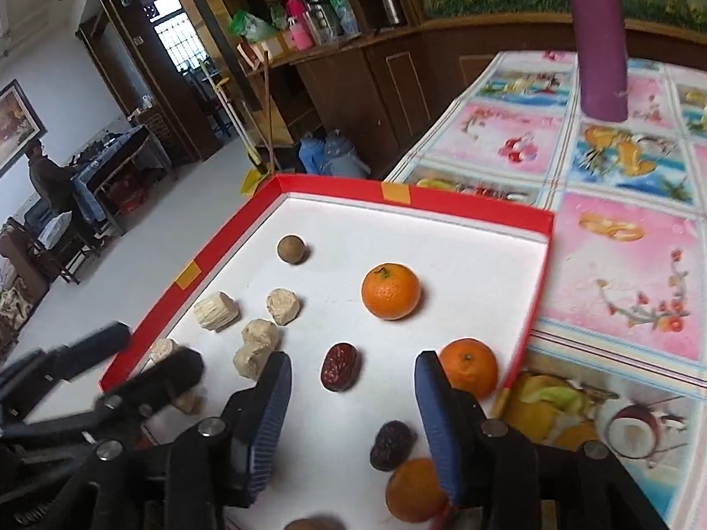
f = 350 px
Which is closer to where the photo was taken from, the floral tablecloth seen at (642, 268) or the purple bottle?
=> the floral tablecloth
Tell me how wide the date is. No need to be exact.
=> 2 centimeters
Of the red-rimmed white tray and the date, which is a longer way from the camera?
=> the red-rimmed white tray
